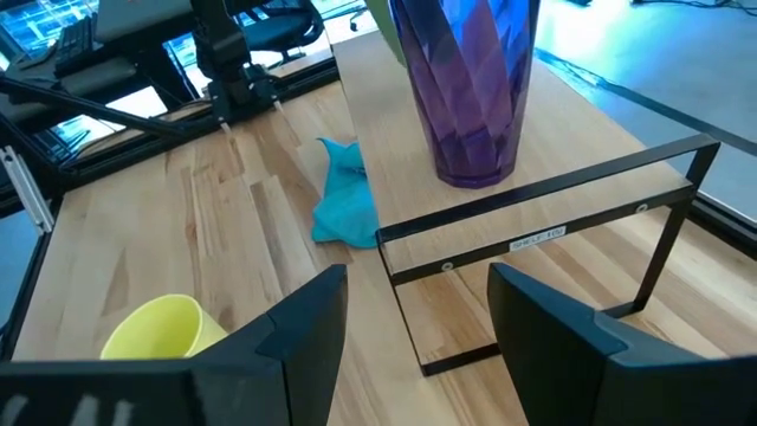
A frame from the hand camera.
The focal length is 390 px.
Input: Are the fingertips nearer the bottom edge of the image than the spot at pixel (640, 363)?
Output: No.
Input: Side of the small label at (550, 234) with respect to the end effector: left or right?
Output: The small label at (550, 234) is positioned to the gripper's right.
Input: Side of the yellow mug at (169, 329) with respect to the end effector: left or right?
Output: The yellow mug at (169, 329) is positioned to the gripper's left.
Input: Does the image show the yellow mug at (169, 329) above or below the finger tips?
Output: The yellow mug at (169, 329) appears below the finger tips in the image.
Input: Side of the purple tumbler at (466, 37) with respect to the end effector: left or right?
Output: The purple tumbler at (466, 37) is positioned to the gripper's right.
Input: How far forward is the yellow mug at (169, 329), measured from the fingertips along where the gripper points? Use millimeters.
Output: In the gripper's forward direction, the gap from the tips to the yellow mug at (169, 329) measures 197 millimeters.
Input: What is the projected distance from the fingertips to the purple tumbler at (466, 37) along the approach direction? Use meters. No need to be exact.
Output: In the pointing direction, the distance still to close between the jaws and the purple tumbler at (466, 37) is 0.12 meters.
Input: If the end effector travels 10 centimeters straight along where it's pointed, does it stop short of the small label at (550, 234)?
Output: yes
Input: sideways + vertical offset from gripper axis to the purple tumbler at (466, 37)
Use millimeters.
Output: The sideways and vertical offset from the gripper's axis to the purple tumbler at (466, 37) is 31 millimeters to the right and 72 millimeters up.
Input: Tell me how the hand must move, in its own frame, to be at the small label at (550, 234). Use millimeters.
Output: The TCP reaches the small label at (550, 234) after a tool-frame translation of 94 millimeters to the right, 42 millimeters down and 127 millimeters forward.
